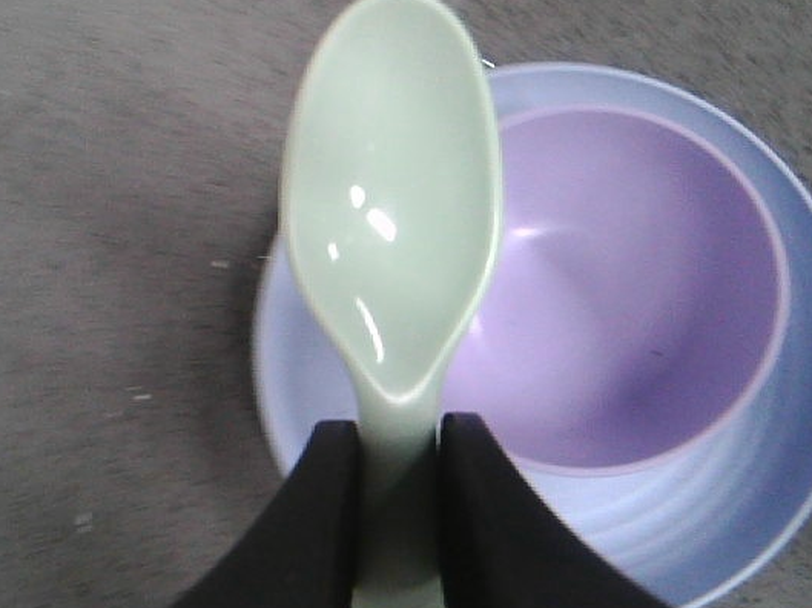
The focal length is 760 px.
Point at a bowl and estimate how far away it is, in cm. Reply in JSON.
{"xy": [623, 333], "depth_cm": 30.1}
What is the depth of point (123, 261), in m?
0.36
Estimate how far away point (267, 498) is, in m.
0.31
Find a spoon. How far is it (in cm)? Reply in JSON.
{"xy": [392, 188], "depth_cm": 12.1}
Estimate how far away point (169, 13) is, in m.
0.40
